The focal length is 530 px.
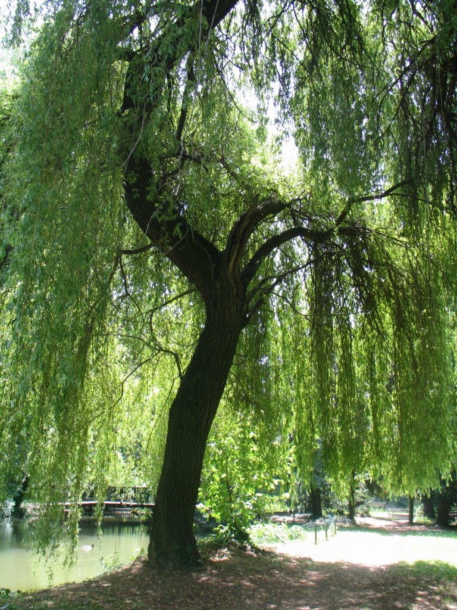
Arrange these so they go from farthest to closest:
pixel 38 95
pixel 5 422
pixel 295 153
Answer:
1. pixel 295 153
2. pixel 5 422
3. pixel 38 95

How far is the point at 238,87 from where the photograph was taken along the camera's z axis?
5574mm

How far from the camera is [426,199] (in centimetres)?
348

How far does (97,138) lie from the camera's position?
368cm

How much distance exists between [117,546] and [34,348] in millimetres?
12152

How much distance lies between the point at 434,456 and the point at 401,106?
343cm

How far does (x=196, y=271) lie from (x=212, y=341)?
30.6 inches

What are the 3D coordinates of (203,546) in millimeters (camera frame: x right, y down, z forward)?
(-331, 3161, 6906)

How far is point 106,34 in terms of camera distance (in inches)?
143

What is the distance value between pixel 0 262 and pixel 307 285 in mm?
3884

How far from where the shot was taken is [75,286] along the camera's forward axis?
3.39 meters

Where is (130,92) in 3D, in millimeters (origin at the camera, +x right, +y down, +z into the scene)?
(-730, -1583, 3934)

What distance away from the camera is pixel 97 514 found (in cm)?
594

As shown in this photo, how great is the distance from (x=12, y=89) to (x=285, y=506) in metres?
8.48

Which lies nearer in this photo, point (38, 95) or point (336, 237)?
point (38, 95)

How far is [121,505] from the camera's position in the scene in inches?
824

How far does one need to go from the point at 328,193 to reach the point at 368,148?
0.64 m

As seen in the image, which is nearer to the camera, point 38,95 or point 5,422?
point 38,95

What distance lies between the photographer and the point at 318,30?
16.3 feet

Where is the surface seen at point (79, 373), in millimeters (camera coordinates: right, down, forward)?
(-1163, 532, 4113)

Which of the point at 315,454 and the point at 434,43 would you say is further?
the point at 315,454

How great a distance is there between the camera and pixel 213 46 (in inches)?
179

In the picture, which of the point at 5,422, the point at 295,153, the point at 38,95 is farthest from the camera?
the point at 295,153
